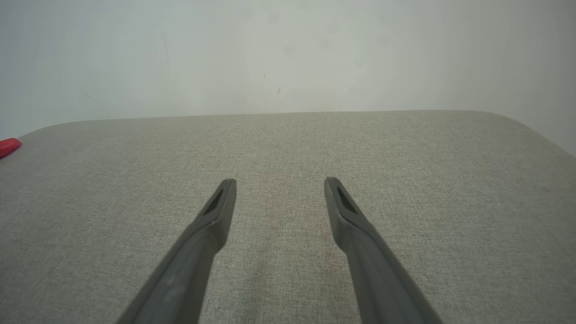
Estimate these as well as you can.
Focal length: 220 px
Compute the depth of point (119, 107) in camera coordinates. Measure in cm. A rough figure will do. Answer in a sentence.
Point (119, 107) appears at a camera distance of 63cm.
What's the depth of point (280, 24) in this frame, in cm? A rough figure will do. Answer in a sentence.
The range from the camera to point (280, 24) is 47cm.
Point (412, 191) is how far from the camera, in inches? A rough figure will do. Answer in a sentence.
From the lens, point (412, 191) is about 8in away.
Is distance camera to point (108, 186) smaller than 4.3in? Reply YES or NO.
NO
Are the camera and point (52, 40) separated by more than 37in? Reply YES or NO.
NO
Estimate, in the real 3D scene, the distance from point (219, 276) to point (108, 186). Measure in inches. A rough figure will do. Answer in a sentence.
The straight-line distance between point (219, 276) and point (108, 186) is 7in.
